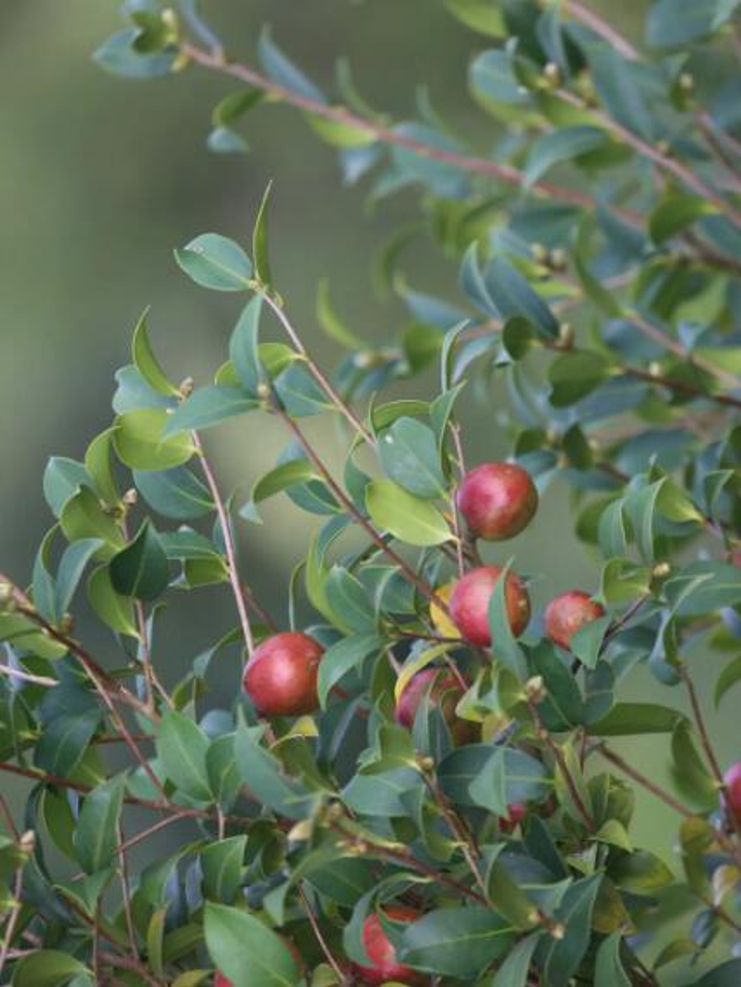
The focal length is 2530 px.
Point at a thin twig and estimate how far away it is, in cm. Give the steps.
Pixel: (227, 544)
Opposite edges: (194, 432), (253, 650)
Size in the image = √((253 − 194)² + (650 − 432)²) = 226 px
Actual size ≈ 9.1 cm
Distance = focal length × actual size ÷ size in the image = 2530 × 9.1 ÷ 226 = 101.9 cm
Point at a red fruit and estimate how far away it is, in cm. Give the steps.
Pixel: (497, 501)
Opposite edges: (466, 518), (532, 482)
Size in the image = √((532 − 466)² + (518 − 482)²) = 75 px
Actual size ≈ 3.0 cm
Distance = focal length × actual size ÷ size in the image = 2530 × 3.0 ÷ 75 = 101.2 cm
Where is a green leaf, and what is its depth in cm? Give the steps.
Pixel: (456, 941)
Opposite edges: (399, 949), (513, 935)
Size in the image = √((513 − 399)² + (949 − 935)²) = 115 px
Actual size ≈ 4.0 cm
Distance = focal length × actual size ÷ size in the image = 2530 × 4.0 ÷ 115 = 88.0 cm
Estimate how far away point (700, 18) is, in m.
1.414
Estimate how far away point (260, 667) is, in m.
0.973
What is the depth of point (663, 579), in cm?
98.3
